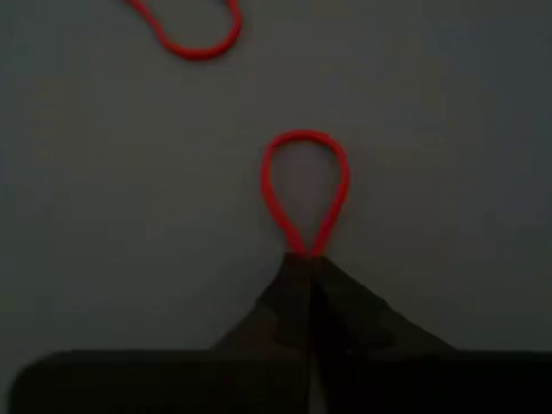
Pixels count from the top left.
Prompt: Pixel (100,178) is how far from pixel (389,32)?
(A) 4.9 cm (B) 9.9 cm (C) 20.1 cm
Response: (B)

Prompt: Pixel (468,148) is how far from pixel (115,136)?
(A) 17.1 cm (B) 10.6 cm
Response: (B)

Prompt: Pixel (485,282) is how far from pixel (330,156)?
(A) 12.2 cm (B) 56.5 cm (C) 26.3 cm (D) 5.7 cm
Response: (D)

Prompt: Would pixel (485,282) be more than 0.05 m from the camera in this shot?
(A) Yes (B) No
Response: (A)

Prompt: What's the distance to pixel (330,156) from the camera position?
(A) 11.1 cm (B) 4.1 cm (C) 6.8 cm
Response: (A)

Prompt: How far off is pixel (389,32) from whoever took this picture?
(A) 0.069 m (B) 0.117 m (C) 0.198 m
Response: (B)

